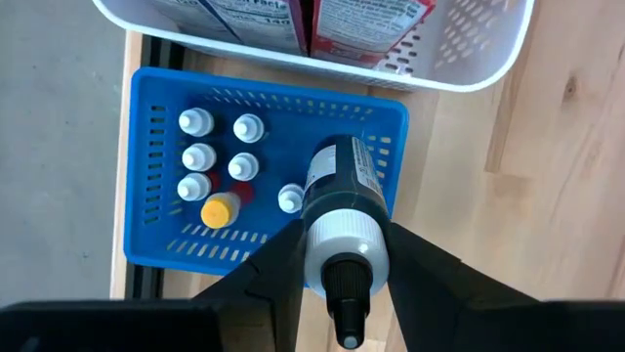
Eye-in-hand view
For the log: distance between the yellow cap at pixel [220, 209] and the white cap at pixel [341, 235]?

9.7 cm

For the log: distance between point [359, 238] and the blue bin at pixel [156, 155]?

15.3 cm

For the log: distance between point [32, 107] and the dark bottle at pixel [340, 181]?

135.2 cm

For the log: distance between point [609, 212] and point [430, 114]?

15.7 cm

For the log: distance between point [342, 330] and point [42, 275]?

148.5 cm

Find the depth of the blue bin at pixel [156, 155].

19.4 cm

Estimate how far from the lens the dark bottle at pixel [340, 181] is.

11.9 cm

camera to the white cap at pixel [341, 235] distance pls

9.5 cm

